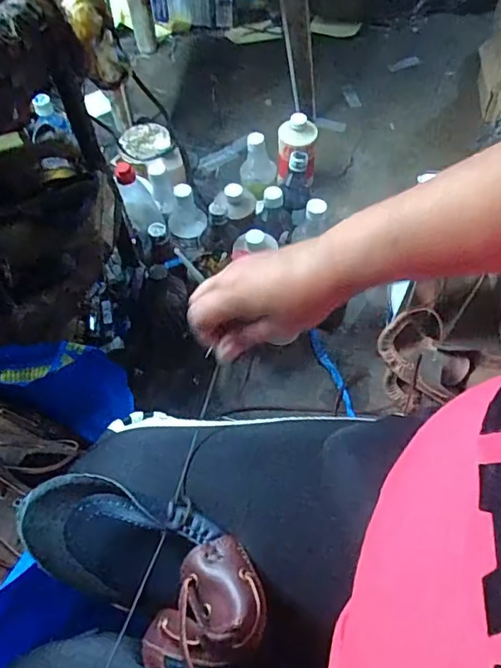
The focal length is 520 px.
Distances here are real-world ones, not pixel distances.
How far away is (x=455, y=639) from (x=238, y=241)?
731mm

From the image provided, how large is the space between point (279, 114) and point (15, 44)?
2.825ft

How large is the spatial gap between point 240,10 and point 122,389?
3.870 feet

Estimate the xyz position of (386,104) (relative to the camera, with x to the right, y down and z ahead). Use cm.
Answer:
(33.8, -57.0, 129.4)

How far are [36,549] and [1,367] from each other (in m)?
0.303

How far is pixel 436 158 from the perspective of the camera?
1.139 metres

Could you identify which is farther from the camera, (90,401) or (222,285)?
(90,401)

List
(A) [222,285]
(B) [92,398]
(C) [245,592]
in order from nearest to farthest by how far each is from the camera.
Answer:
1. (C) [245,592]
2. (A) [222,285]
3. (B) [92,398]

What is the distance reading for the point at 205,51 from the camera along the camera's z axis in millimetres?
1389

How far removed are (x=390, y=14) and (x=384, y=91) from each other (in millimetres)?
247

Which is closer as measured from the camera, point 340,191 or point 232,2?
point 340,191

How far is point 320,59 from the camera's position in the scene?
4.173 feet

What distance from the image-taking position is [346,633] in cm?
28.8

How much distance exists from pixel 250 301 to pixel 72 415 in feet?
1.318

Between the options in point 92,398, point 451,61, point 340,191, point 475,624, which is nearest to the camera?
point 475,624

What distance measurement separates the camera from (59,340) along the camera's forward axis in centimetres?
61.9

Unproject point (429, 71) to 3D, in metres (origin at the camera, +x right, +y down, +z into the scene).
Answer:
(0.446, -0.657, 1.306)

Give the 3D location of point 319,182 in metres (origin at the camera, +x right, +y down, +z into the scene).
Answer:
(0.140, -0.308, 1.060)

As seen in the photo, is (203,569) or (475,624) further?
(203,569)

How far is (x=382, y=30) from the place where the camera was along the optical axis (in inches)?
54.28

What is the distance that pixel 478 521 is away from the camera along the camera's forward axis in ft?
0.619

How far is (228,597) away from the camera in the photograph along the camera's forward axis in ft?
0.955

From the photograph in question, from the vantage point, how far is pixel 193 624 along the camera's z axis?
30.3 centimetres
